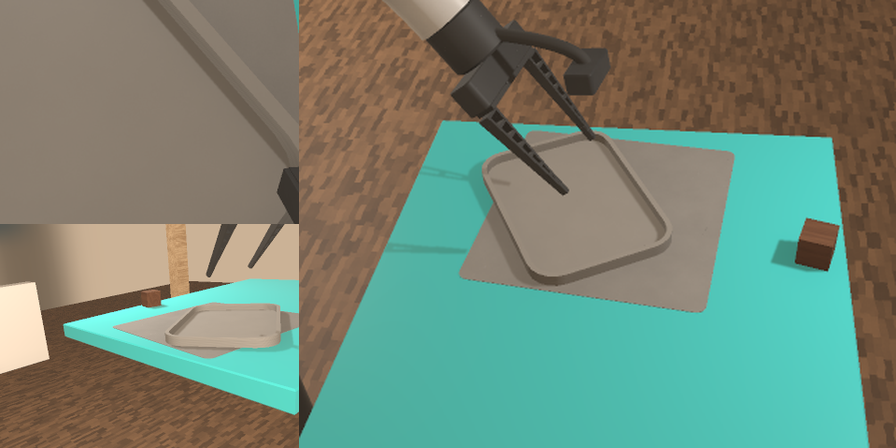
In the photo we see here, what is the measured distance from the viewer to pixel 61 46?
0.188m

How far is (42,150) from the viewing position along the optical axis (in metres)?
0.186

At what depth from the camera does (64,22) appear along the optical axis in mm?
188

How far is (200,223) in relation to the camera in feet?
0.652

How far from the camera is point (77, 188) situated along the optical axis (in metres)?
0.188

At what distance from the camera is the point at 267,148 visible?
205 mm

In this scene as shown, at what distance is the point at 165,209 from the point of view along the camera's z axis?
19.6 centimetres
